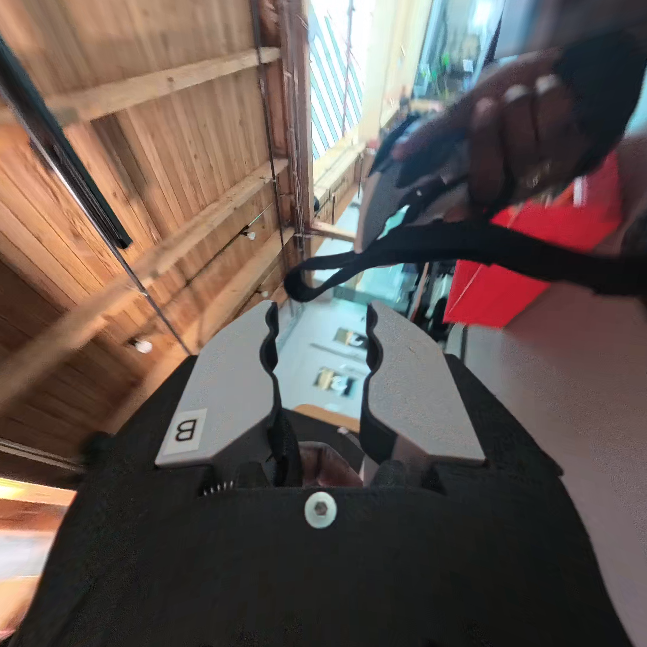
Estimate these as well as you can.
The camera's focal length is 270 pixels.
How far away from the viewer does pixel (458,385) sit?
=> approximately 0.080 metres
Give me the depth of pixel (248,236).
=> approximately 4.088 metres
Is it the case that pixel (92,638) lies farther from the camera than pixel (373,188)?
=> no
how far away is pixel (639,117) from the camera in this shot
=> approximately 0.316 metres
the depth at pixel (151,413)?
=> approximately 0.072 metres
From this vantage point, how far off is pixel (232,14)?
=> approximately 2.838 metres
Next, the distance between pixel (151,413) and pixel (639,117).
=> approximately 0.548 metres
